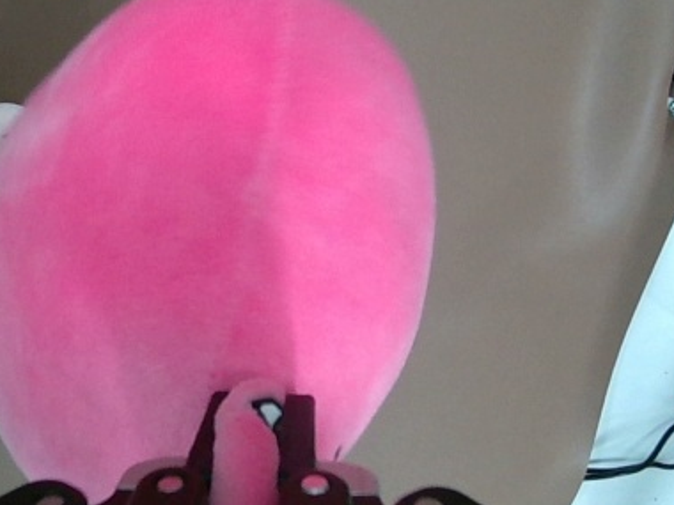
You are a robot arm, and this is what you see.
### Depth reading at the toy seen at 195,217 (inches)? Number only.
7.2

### Give me the range from the camera to the spot at 499,390. (Unit: inches) Number only.
27.0

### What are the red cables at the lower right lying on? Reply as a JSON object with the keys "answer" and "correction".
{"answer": "a white surface", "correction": "the cables are black, not red"}

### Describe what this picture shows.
A big, rounded pink plush object is seen up close with dark gripper jaws at its lower edge, above a brownish surface with a white area and black cables at the right.

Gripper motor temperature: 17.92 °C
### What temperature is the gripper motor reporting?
The gripper motor is reporting 17.92 °C.

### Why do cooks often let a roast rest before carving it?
Resting helps the meat hold on to its juices, so less runs out when it is cut.

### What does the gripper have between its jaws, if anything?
A small pink plush part

